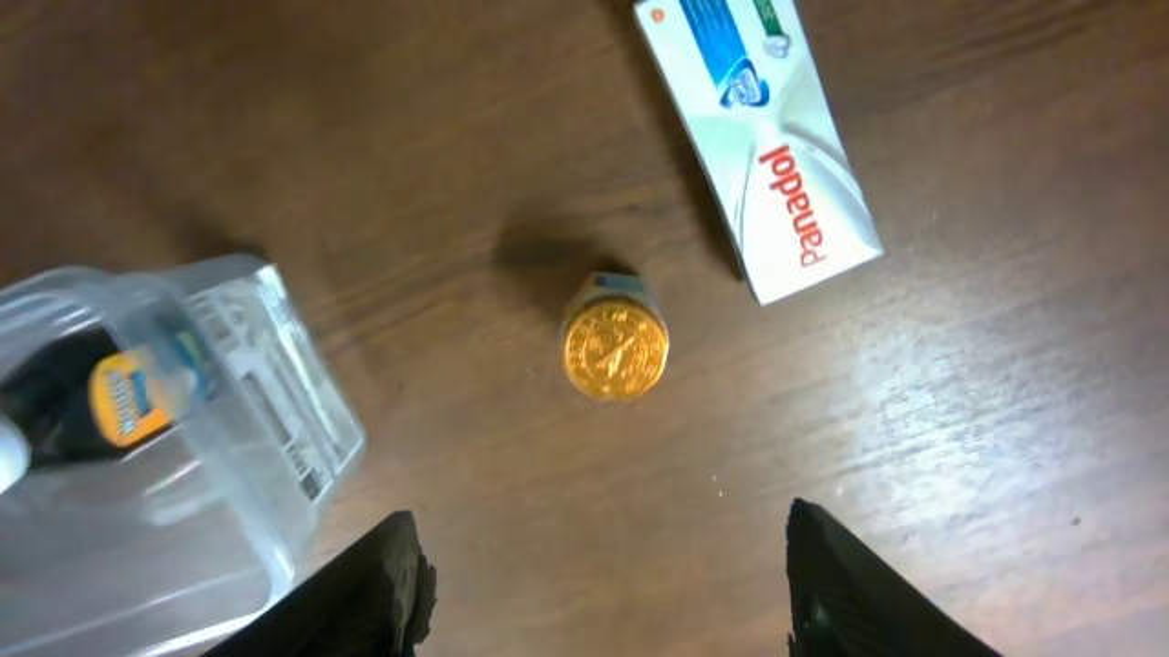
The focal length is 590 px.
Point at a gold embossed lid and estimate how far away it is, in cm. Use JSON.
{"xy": [614, 336], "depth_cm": 21.8}
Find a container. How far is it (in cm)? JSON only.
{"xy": [156, 539], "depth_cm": 27.0}
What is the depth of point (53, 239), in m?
0.272
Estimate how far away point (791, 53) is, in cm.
21.0
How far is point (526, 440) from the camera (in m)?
0.291
